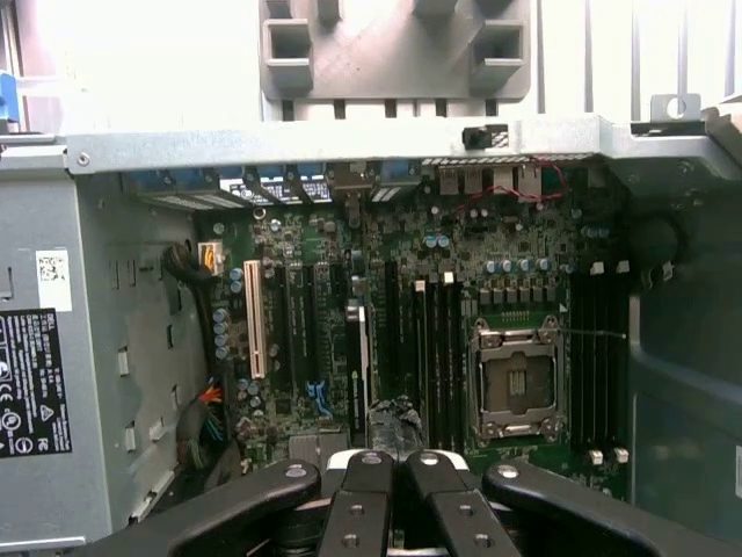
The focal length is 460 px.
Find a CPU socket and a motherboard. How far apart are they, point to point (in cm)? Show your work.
CPU socket: pixel (518, 366), depth: about 35.3 cm
Motherboard: pixel (444, 312), depth: about 34.6 cm
Difference in the image plane: about 7.2 cm
Depth difference = 35.3 - 34.6 = 0.7 cm
Total distance = sqrt(difference in the image plane^2 + depth difference^2) = sqrt(7.2^2 + 0.7^2) = 7.2 cm
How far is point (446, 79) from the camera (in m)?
0.35
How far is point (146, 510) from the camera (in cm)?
22.9
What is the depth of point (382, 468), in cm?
10.7
